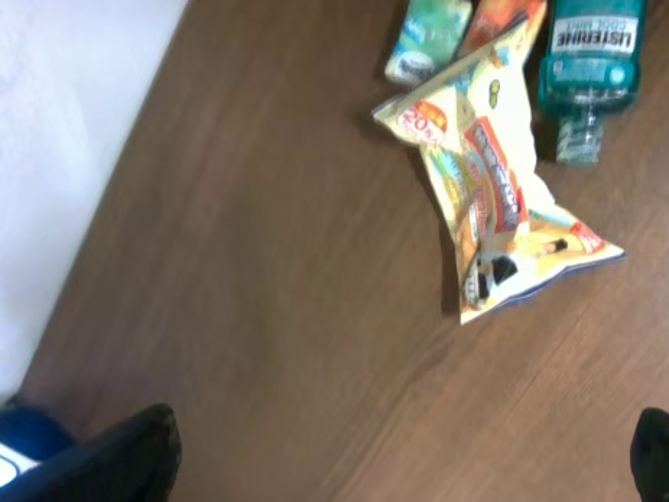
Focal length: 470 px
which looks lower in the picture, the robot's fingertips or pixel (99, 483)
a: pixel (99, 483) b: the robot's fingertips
a
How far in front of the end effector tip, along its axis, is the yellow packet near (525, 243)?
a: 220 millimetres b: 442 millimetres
a
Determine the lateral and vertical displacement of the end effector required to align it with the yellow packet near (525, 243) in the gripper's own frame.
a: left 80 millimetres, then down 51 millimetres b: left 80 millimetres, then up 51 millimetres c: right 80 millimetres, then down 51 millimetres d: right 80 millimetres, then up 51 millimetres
c
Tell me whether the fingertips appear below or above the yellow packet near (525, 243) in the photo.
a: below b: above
a
